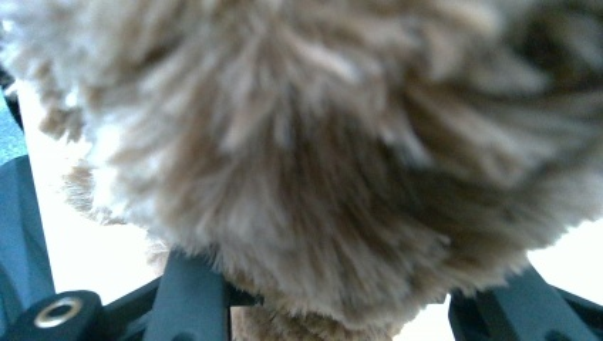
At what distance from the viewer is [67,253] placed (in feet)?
0.67

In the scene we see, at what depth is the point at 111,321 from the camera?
6.4 centimetres

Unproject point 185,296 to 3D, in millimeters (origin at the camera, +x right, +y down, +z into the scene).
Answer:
(-23, 25, 60)

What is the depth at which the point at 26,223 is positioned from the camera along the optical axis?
0.24m

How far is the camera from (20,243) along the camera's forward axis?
0.23 m

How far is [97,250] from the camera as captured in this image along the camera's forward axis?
0.683ft

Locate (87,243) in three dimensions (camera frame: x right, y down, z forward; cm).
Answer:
(-14.6, 5.0, 21.0)

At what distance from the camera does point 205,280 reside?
65mm

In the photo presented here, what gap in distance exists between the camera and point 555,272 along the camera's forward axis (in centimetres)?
23.3

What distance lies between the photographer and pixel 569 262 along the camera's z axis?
0.24 meters

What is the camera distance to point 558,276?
23.1cm
